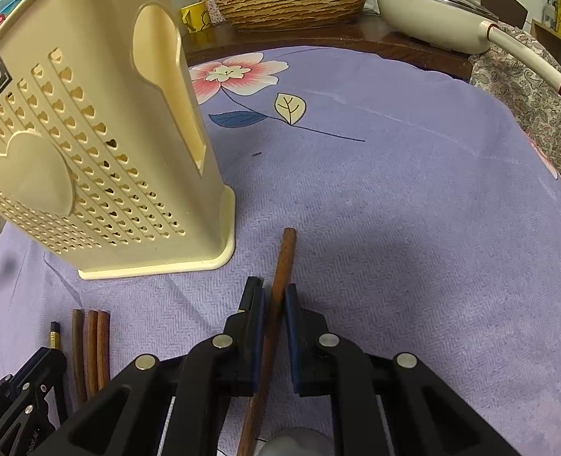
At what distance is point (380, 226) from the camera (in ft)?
0.460

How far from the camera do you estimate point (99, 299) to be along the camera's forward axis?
137mm

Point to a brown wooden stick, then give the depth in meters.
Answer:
(280, 275), 0.130 meters

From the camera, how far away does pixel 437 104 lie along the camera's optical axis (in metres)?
0.198

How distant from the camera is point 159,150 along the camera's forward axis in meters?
0.075

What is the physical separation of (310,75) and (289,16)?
277 mm

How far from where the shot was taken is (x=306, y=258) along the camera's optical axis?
13.7cm

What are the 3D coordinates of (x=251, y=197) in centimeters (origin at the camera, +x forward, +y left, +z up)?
(16.6, 1.9, 2.0)

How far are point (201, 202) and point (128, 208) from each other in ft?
0.110

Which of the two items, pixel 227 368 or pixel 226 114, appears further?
pixel 226 114

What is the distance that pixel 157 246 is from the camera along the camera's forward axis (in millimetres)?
121

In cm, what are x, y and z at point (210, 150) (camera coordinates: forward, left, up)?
(13.0, 3.8, 4.2)

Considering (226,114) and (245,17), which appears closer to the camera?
(226,114)

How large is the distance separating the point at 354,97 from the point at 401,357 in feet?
0.755

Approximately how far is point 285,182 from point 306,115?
0.084 meters

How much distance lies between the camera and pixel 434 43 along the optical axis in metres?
0.325

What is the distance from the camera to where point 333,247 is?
0.453ft

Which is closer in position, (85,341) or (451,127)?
(85,341)
